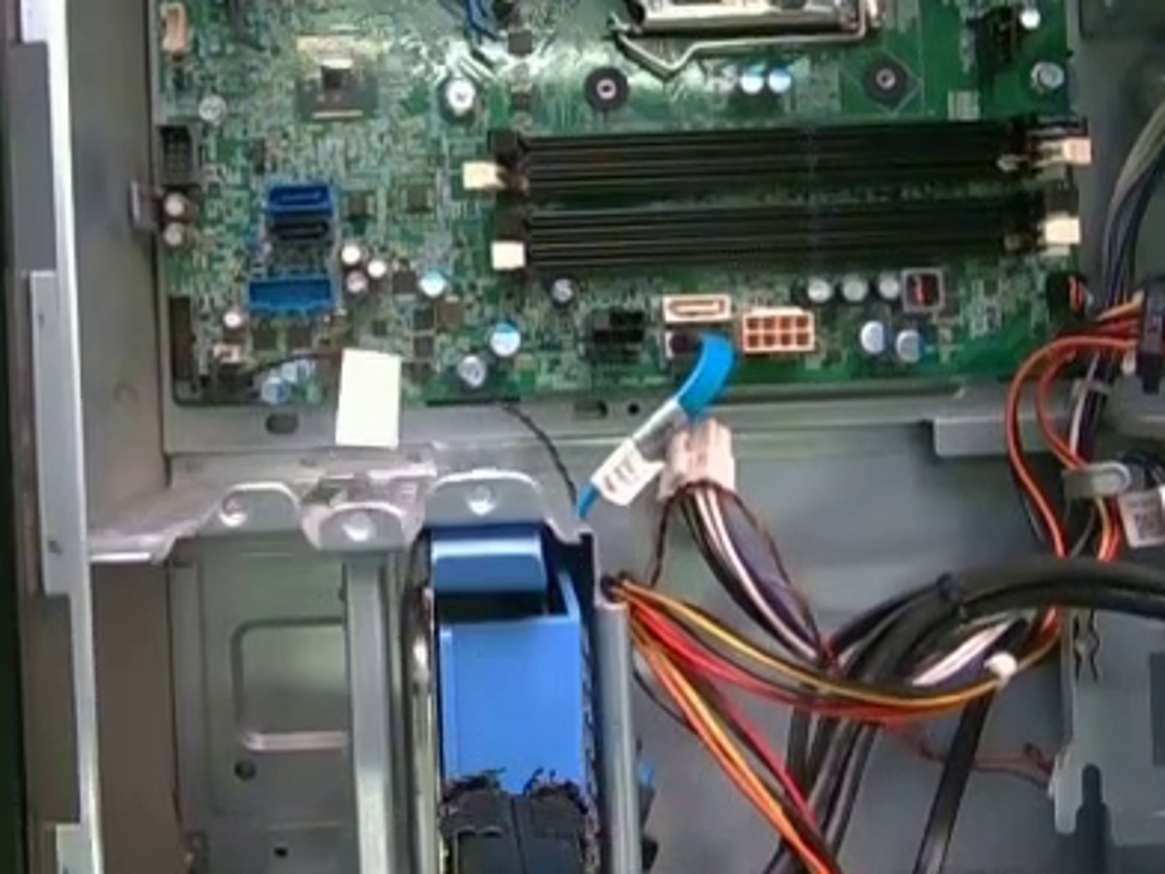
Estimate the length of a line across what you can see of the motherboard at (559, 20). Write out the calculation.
Actual size ≈ 24.4 cm
Edge pixels: (154, 29), (1069, 9)
Size in pixels = sqrt((1069 - 154)^2 + (29 - 9)^2) = 915 px
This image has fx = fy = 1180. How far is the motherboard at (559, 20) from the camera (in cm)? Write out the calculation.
Distance from the camera = focal length * actual size / size in pixels = 1180 * 24.4 / 915 = 31.5 cm
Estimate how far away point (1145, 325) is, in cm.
27.4
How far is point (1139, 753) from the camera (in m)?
0.267
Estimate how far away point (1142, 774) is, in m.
0.267
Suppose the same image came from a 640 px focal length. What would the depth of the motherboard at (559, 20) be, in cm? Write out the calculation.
Distance from the camera = focal length * actual size / size in pixels = 640 * 24.4 / 915 = 17.1 cm
